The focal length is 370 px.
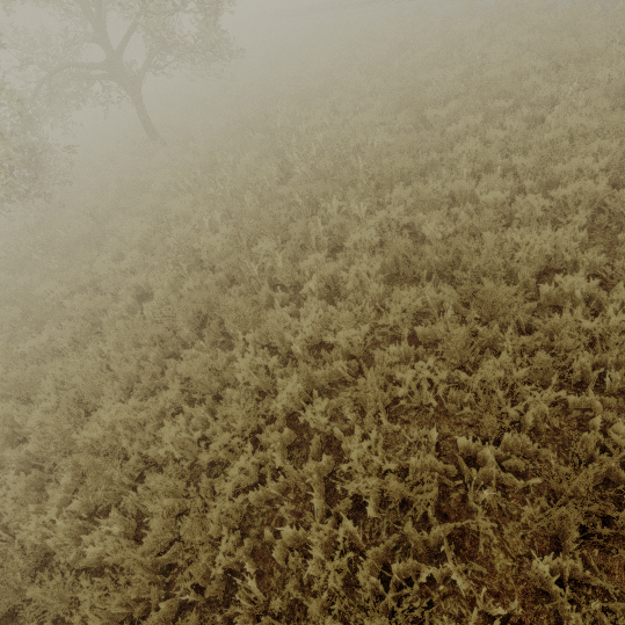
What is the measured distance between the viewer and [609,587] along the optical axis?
2.59 meters

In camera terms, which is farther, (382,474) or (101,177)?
(101,177)

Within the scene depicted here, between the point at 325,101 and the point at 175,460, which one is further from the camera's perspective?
the point at 325,101

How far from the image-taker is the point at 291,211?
24.7 ft

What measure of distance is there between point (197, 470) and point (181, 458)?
0.33m

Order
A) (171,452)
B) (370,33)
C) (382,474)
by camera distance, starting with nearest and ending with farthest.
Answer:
(382,474)
(171,452)
(370,33)

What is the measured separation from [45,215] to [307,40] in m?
17.1

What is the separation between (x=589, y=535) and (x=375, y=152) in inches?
284

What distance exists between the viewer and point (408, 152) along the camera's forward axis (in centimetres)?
706

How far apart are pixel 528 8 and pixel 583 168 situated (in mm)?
9881

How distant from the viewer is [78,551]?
4155 millimetres

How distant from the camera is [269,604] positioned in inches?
132

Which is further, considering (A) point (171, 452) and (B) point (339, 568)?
(A) point (171, 452)

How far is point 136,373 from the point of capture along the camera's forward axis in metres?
5.78

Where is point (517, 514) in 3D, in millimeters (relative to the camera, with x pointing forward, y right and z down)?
(3315, 1757, 1720)

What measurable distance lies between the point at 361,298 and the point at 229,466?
8.86 feet

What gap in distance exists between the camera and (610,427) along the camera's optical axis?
11.6ft

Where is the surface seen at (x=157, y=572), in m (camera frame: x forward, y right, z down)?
(3.89, -1.59, 2.64)

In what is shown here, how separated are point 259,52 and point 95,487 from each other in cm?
2689

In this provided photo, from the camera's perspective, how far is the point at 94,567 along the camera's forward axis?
4132 millimetres

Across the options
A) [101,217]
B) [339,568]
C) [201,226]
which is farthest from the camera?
[101,217]

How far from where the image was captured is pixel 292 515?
3.87 m

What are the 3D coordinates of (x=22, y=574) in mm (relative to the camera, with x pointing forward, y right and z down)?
(4152, -3173, 2856)
